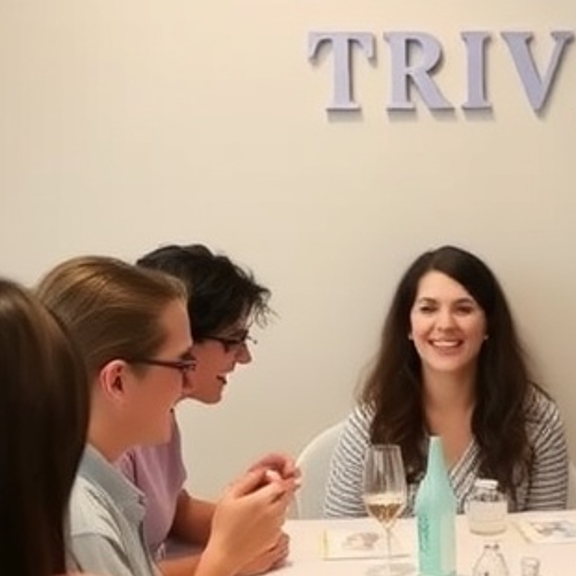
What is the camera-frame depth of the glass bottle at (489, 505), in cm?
253.7
